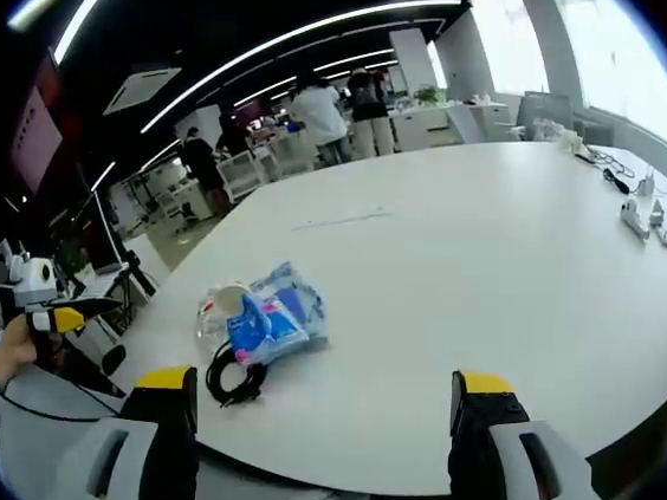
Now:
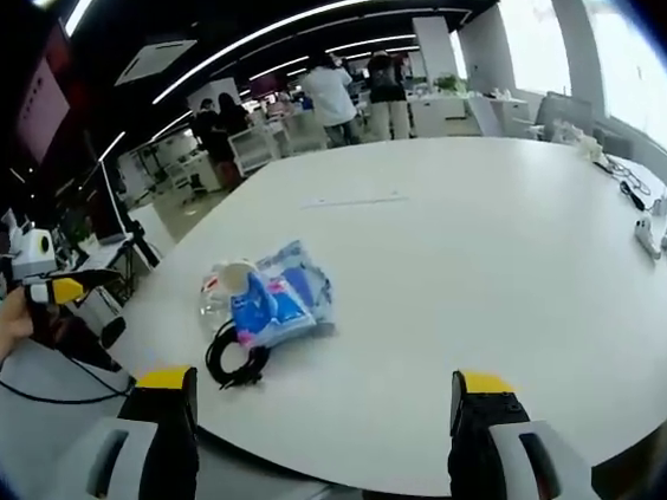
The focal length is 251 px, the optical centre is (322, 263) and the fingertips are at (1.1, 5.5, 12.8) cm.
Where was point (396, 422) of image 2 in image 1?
[392, 428]
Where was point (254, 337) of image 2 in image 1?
[251, 355]
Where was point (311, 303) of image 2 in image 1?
[303, 319]
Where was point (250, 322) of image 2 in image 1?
[246, 341]
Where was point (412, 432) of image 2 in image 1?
[408, 436]
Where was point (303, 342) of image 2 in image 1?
[297, 357]
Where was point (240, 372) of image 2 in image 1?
[239, 390]
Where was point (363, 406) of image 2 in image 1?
[359, 414]
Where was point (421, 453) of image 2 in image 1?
[419, 457]
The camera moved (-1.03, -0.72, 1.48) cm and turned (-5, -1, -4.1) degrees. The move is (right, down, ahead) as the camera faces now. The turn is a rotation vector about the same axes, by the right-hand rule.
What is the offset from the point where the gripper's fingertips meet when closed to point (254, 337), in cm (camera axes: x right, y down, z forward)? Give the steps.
Match in image 1: (251, 355)
Lens distortion: too large to triangulate
Depth by eye ≈ 29.5 cm
Right of the camera ≈ -8.4 cm
Down from the camera ≈ 9.2 cm
From the fingertips = (right, down, depth) - fingertips = (-8.4, 9.2, 29.5) - (1.1, 5.5, 12.8) = (-9.5, 3.7, 16.7) cm
Would the fingertips close on that exact spot? no
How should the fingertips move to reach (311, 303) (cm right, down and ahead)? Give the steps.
Match in image 1: (303, 319)
Lens distortion: small
With the camera's turn undone = (303, 319) rotated by (5, 1, 4.1) degrees = (305, 295)
Shift in y = 295 - 303 = -8 px, too small to triangulate
Depth by eye ≈ 38.2 cm
Right of the camera = (x - centre x) · depth / focal length = (311 - 322) · 38.2 / 251 = -1.7 cm
Down from the camera = (y - centre y) · depth / focal length = (303 - 263) · 38.2 / 251 = 6.1 cm
From the fingertips = (right, down, depth) - fingertips = (-1.7, 6.1, 38.2) - (1.1, 5.5, 12.8) = (-2.8, 0.6, 25.4) cm
Would the fingertips close on that exact spot? no
